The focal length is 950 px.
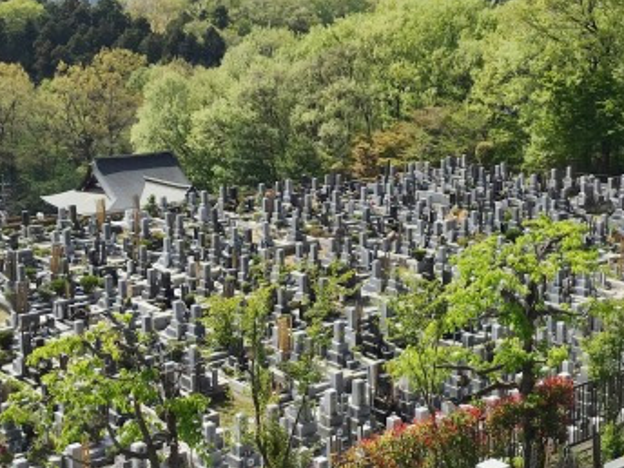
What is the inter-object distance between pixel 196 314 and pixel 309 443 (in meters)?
8.33

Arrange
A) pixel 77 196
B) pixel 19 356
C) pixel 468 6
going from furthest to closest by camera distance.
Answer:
pixel 468 6 → pixel 77 196 → pixel 19 356

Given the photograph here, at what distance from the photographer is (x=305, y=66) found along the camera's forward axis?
50983 millimetres

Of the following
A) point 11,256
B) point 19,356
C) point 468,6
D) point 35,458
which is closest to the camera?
point 35,458

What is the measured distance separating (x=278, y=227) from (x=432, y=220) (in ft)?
20.5

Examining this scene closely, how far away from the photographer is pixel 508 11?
155 ft

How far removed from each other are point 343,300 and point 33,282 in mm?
10513

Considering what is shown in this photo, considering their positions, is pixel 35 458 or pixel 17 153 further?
pixel 17 153

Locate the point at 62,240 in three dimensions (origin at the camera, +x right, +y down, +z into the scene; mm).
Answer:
(-9236, 225, 35774)

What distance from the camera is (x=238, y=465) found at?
17.4 metres

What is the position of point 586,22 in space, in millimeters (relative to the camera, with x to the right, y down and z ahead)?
(13062, -10051, 44061)

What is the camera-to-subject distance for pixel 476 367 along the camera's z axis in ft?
42.6

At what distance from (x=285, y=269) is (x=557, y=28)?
22.8m

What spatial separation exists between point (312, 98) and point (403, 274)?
29.0m

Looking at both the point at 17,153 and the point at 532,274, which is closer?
the point at 532,274

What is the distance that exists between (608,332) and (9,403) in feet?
30.3

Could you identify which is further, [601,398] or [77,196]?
[77,196]

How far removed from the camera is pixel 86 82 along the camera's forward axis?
56768mm

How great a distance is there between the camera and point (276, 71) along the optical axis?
5084 cm

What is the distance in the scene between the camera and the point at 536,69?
4475 cm

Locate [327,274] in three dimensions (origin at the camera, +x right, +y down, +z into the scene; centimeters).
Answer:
(48, 123, 2857)

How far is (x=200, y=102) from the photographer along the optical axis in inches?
2130

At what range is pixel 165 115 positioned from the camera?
173 ft
